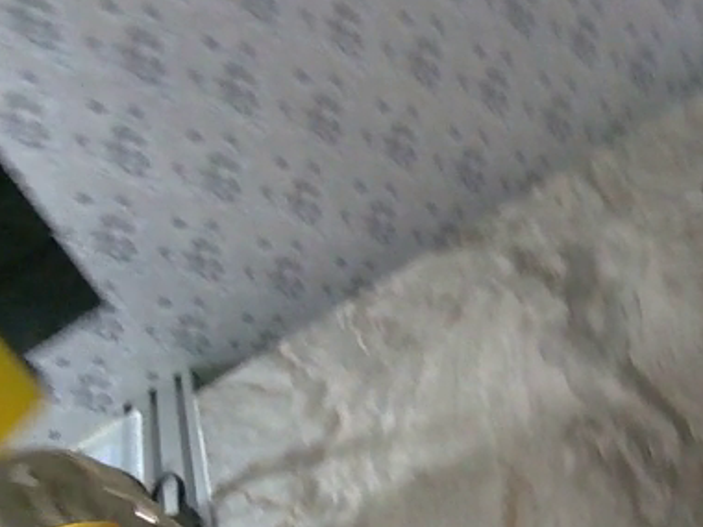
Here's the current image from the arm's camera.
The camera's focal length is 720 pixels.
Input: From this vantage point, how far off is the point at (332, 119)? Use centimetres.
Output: 72.6 cm
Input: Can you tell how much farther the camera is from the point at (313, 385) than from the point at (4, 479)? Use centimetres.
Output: 52.3 cm
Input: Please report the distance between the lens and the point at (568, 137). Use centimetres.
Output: 80.6 cm
